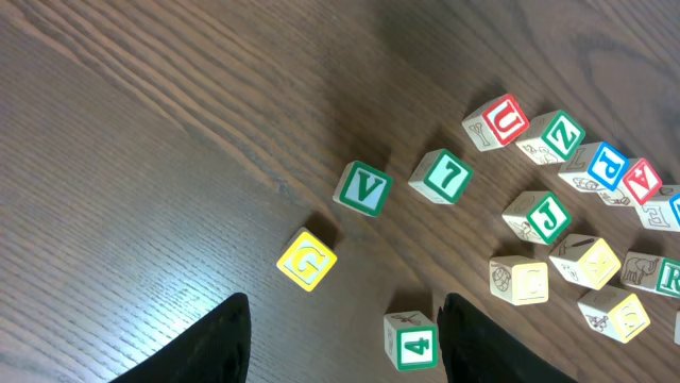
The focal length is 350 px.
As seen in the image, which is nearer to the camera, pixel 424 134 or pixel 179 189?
pixel 179 189

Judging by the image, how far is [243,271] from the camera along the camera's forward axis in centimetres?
25.1

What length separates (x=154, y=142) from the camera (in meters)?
0.241

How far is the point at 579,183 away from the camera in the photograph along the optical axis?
0.933ft

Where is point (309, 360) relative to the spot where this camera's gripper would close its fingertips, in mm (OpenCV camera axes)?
(-24, 93, 163)

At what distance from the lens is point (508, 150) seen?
0.940 ft

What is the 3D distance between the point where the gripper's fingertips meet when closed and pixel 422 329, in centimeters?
17.0

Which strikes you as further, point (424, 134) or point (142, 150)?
point (424, 134)

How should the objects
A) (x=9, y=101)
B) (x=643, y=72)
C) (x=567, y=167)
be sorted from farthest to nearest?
(x=643, y=72) → (x=567, y=167) → (x=9, y=101)

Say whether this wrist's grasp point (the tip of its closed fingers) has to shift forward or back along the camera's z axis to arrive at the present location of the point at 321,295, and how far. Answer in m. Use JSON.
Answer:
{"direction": "forward", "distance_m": 0.165}

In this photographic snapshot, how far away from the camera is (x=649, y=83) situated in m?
0.310

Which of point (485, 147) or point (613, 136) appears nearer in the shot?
point (485, 147)

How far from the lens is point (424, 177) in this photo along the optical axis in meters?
0.244

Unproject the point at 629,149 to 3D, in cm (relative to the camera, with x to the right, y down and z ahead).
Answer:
(25.8, -3.8, 30.6)

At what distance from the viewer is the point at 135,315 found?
23.9cm

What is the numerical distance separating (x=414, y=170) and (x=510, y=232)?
0.098 metres

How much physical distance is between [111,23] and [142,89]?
0.050m

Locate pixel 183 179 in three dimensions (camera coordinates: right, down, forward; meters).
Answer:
(-0.113, -0.009, 0.244)

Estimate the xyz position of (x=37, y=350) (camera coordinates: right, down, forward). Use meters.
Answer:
(-0.204, 0.106, 0.229)

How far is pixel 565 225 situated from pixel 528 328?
0.095 m

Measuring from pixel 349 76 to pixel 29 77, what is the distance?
21.8cm

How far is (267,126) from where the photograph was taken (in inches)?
10.01

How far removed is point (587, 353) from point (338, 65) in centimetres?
32.4

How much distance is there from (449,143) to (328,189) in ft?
0.345

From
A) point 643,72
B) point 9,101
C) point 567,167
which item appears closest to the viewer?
point 9,101

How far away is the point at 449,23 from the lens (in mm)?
278

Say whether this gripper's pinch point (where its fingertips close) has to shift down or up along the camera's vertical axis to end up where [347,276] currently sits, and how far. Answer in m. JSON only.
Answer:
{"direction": "down", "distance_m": 0.030}
